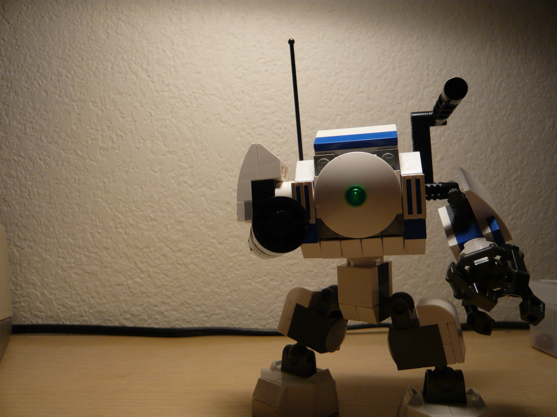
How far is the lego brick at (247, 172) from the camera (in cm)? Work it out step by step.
Endpoints: (255, 143), (243, 201)
Real span ≈ 2.5 cm
Span in the image = √((255 − 243)² + (201 − 143)²) = 59 px
Focal length ≈ 450 px
Distance = focal length × real span / span in the image = 450 × 2.5 / 59 = 19.1 cm
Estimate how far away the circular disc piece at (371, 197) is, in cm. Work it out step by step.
Endpoints: (314, 194), (401, 194)
Real span ≈ 3.2 cm
Span in the image = 401 − 314 = 87 px
Distance = focal length × real span / span in the image = 450 × 3.2 / 87 = 16.6 cm
